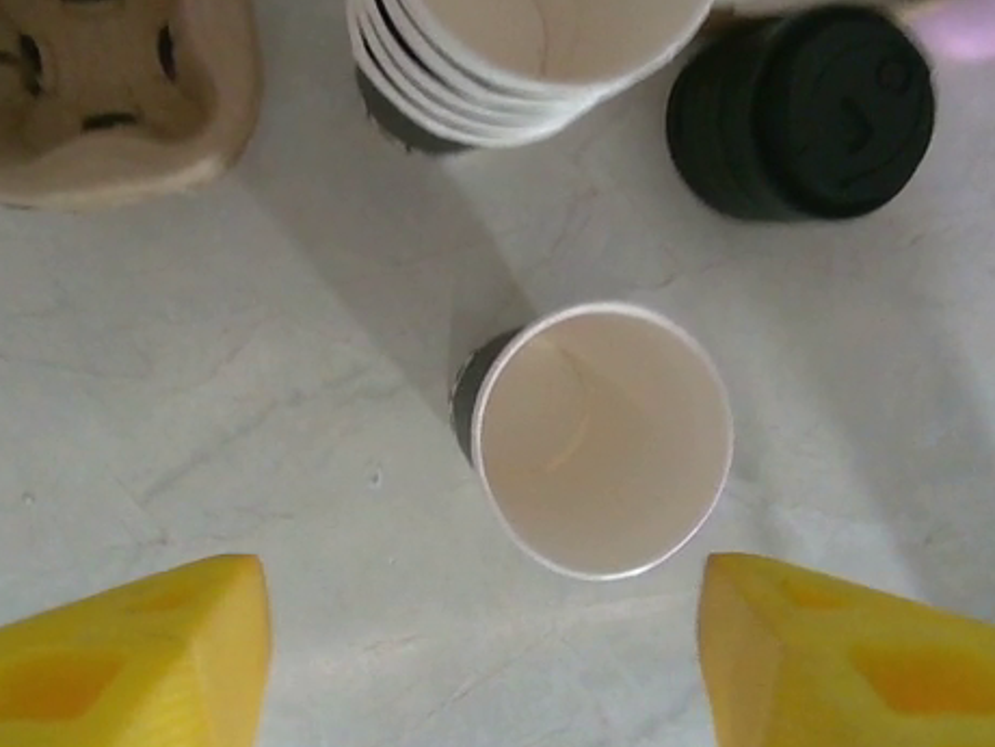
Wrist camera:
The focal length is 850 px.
Splitting the picture with one vertical line so the paper cup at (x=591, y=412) and the brown cup carrier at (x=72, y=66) land on different sides, which side gets the brown cup carrier: left or right?
left
Suppose the picture is rotated 180 degrees. Which side of the gripper would the brown cup carrier then be on, left or right?
right
